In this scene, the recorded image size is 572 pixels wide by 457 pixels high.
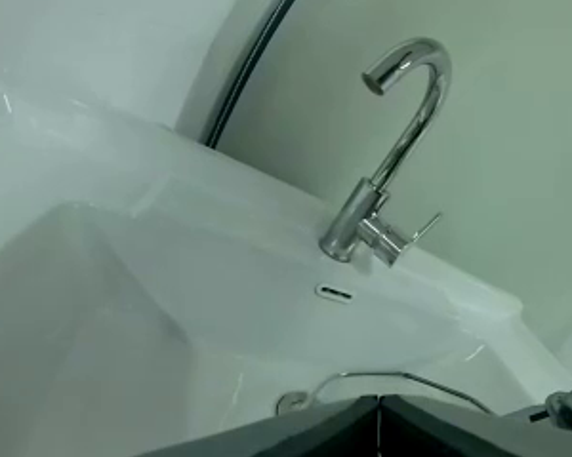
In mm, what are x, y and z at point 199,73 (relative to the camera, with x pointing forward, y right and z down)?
(349, -113, -190)

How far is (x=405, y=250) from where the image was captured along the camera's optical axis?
1.055ft

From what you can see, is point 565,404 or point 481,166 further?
point 481,166

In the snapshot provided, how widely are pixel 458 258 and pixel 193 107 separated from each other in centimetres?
65.1

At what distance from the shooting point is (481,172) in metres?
0.541

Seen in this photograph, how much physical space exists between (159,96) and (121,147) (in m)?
0.077

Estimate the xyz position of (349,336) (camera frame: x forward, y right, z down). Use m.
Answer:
(0.366, 0.082, 0.146)

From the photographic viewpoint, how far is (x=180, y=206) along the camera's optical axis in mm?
320

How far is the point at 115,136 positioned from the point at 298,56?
0.996 ft

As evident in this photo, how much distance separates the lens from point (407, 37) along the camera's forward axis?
440 mm

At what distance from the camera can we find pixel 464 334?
394 millimetres

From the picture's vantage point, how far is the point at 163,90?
1.155ft

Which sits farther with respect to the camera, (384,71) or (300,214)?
(300,214)

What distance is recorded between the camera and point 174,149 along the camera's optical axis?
374 mm

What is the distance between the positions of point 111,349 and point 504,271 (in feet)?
2.921

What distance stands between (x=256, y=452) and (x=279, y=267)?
0.270 m

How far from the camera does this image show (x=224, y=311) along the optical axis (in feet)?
1.088

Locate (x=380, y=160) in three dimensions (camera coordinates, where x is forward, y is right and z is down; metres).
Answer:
(0.529, 0.176, -0.134)

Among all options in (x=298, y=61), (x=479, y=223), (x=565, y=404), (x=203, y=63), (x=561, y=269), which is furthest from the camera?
(x=561, y=269)

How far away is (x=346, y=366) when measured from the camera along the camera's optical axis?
1.238 ft

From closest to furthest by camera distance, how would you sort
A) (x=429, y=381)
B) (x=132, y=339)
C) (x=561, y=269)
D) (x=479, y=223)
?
(x=132, y=339)
(x=429, y=381)
(x=479, y=223)
(x=561, y=269)

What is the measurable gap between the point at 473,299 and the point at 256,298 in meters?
0.459

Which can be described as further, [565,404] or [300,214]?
[300,214]
